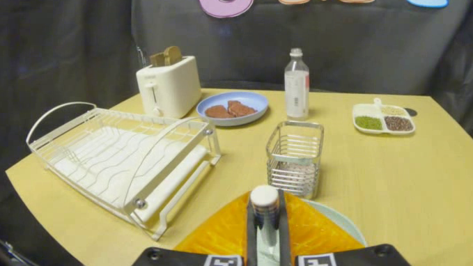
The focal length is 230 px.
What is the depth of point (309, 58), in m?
0.817
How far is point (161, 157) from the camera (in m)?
0.447
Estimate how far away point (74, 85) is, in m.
0.747
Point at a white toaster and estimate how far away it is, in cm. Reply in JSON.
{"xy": [167, 83], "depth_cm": 57.5}
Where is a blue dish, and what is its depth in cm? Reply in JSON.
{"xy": [253, 100], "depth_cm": 70.3}
